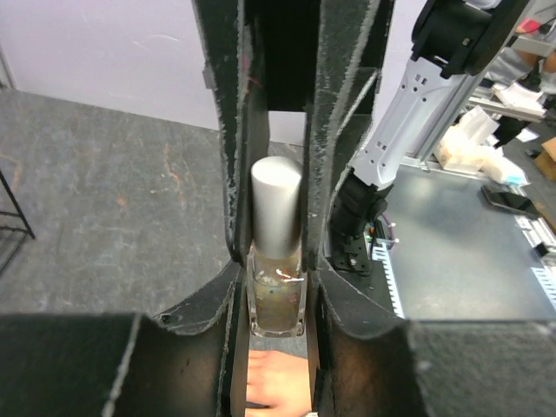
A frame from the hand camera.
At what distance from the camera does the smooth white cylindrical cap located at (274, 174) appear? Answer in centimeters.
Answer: 9.7 centimeters
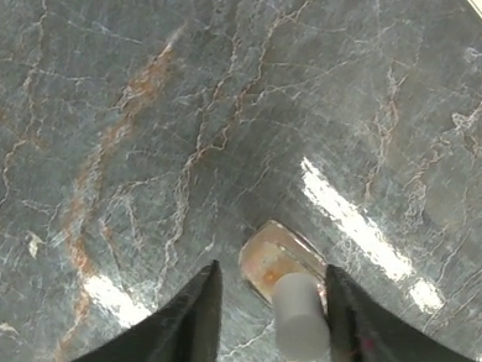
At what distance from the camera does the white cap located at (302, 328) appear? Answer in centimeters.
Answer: 13.3 centimeters
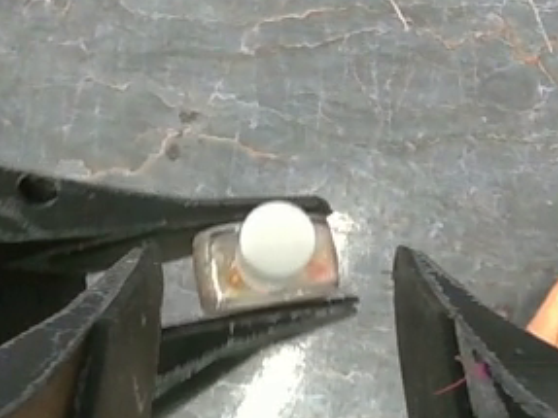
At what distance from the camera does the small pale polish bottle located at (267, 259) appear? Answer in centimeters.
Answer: 17.4 centimeters
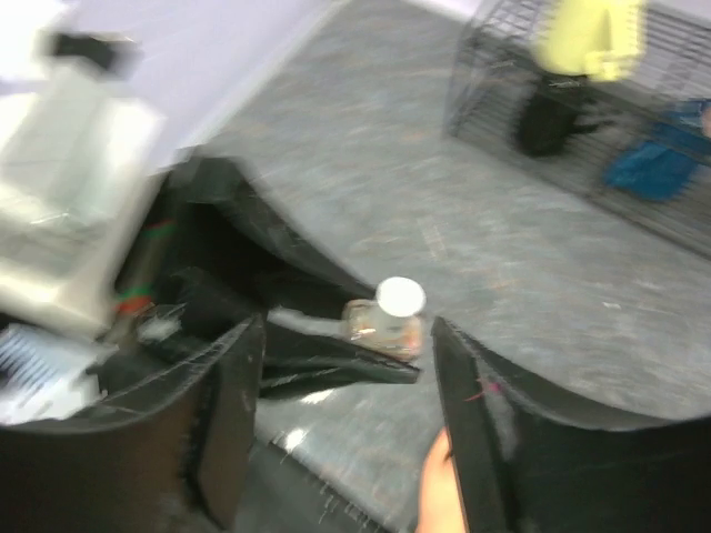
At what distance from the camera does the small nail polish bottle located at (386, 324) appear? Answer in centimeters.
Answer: 17.4 centimeters
